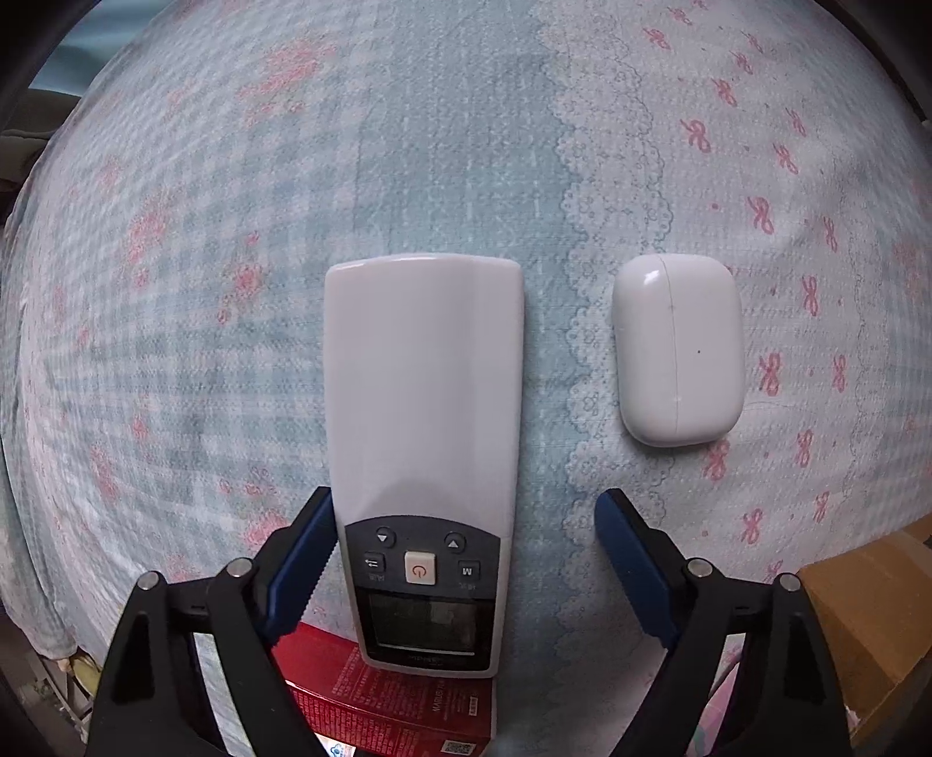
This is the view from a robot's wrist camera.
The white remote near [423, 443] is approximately 5.6 cm in width.
